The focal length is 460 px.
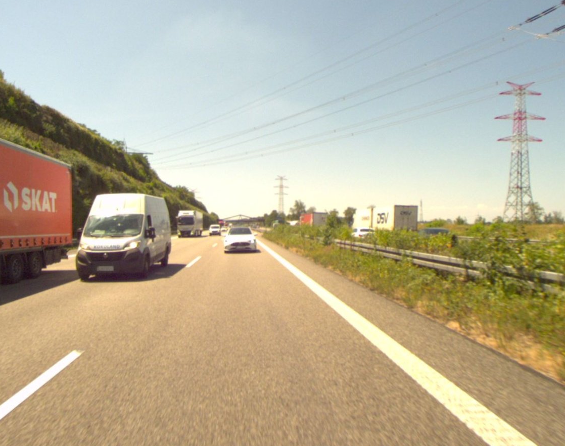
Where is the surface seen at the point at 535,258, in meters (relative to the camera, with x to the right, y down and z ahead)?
(3.87, 0.58, 7.68)

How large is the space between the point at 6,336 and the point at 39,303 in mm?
3145

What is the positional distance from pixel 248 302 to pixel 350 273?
14.2 ft

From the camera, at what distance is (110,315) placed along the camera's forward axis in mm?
8455

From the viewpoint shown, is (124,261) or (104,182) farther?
(104,182)

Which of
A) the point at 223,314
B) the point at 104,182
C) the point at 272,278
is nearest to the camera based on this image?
the point at 223,314

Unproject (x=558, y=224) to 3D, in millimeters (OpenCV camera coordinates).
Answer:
(23574, 149, 43119)

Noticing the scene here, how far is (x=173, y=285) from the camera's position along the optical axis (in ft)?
41.1

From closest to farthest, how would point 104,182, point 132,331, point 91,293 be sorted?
point 132,331 < point 91,293 < point 104,182

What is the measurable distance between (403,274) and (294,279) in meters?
3.19

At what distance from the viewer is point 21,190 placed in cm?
1276

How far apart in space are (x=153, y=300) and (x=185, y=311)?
1.70 metres

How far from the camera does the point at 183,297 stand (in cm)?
1056

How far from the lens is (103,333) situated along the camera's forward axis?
23.0ft

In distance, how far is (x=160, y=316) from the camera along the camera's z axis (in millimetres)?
8238

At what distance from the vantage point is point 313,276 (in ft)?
47.4

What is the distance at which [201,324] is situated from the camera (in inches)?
301

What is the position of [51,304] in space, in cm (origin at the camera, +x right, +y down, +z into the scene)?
(-518, 180, 963)

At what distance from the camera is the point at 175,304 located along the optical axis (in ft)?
31.6

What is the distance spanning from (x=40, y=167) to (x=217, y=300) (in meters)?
8.34

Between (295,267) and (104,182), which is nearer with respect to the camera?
(295,267)

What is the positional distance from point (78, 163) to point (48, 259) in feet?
121

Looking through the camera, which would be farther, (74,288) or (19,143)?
(19,143)
